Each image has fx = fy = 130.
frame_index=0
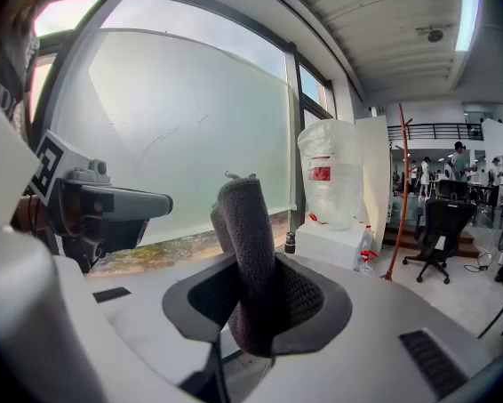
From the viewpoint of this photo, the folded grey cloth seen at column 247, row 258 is 0.092 meters away.
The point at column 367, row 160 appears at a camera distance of 1.328 meters.
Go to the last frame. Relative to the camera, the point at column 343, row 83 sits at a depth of 1.272 meters.
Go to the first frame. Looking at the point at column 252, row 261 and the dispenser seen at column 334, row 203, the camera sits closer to the point at column 252, row 261.
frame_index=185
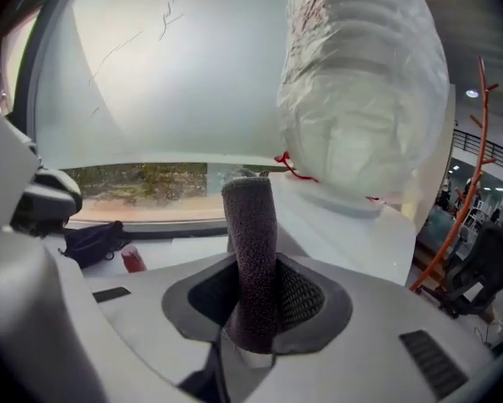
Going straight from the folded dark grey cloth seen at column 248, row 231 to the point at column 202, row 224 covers 0.715 meters.
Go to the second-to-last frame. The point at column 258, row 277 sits 0.092 meters from the camera.
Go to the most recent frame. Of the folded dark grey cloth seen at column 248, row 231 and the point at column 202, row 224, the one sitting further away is the point at column 202, row 224.
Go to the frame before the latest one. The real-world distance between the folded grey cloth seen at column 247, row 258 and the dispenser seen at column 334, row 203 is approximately 0.538 meters.
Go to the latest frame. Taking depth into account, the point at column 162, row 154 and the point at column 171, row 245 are 0.444 meters apart.
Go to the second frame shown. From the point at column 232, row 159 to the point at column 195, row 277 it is 0.652 meters.
